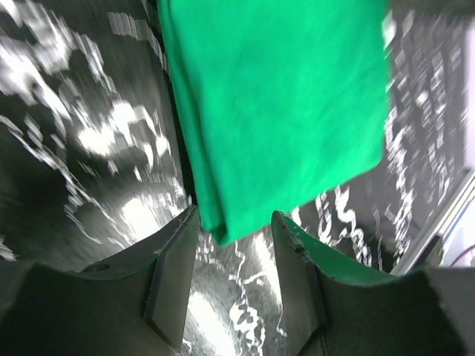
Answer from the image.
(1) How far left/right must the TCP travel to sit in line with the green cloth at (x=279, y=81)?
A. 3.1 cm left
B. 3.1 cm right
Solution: B
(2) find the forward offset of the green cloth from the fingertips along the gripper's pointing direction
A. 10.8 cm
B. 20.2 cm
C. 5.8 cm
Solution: A
